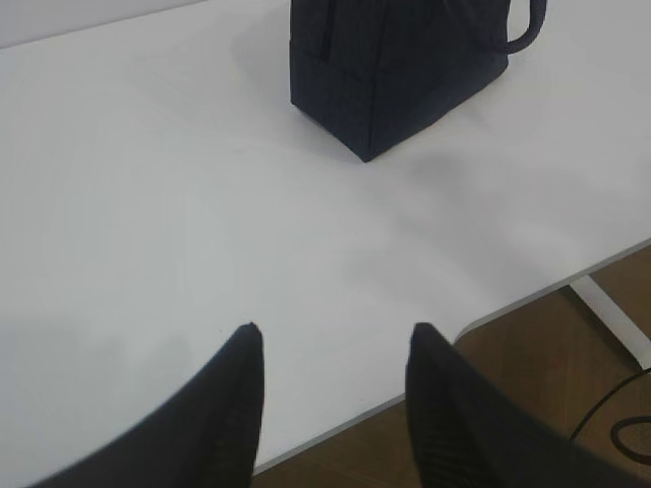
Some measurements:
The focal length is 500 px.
between the spot at pixel <162, 438> and the spot at pixel <210, 347> which is further from camera

the spot at pixel <210, 347>

depth from camera for the spot at pixel <214, 461>

2.9 inches

Depth to the spot at pixel <111, 454>, please.

2.7 inches

